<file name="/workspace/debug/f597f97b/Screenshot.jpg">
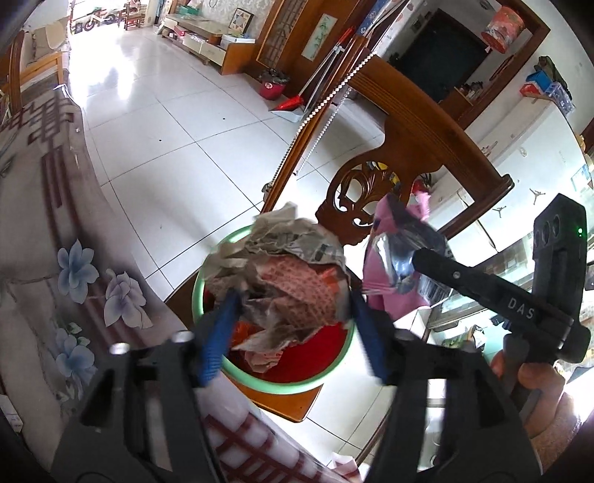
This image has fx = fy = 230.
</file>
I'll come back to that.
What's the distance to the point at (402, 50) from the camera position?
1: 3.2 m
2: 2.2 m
2: 2.2 m
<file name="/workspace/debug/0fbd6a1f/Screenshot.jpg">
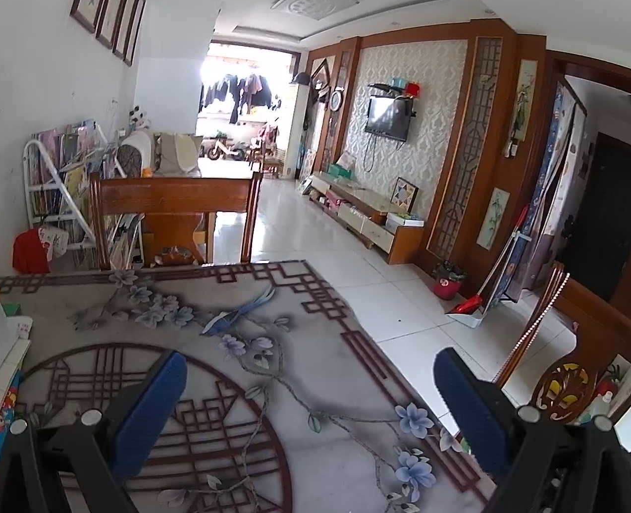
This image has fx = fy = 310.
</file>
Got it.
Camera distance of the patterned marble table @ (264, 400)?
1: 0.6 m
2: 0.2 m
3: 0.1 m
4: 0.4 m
4: 0.4 m
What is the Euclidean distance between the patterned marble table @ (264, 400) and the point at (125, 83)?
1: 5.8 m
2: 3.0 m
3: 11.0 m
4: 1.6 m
2: 3.0 m
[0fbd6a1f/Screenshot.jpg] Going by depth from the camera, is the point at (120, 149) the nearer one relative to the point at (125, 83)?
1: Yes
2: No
1: Yes
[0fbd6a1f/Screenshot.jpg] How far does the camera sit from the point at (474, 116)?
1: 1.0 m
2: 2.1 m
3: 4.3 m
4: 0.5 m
2: 2.1 m
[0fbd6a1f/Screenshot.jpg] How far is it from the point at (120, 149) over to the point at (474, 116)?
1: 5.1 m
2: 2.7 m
2: 2.7 m
